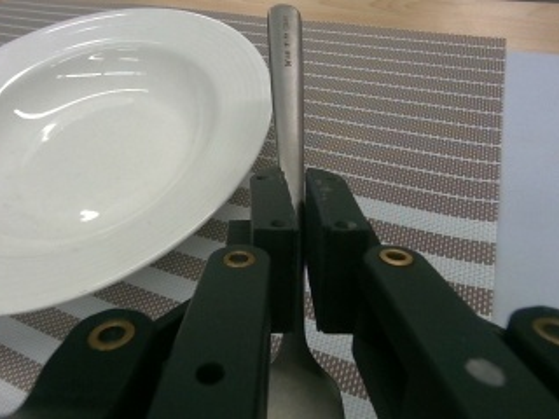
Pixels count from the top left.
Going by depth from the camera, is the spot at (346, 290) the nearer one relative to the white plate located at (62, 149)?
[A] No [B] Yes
B
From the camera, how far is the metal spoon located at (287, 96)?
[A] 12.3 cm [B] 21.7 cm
A
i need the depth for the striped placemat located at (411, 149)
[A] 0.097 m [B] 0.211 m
B
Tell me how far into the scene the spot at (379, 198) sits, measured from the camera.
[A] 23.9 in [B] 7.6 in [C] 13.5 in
B
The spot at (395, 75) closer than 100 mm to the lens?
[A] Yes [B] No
B
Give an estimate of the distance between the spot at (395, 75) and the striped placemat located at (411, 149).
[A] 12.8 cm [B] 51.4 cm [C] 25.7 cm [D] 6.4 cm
D
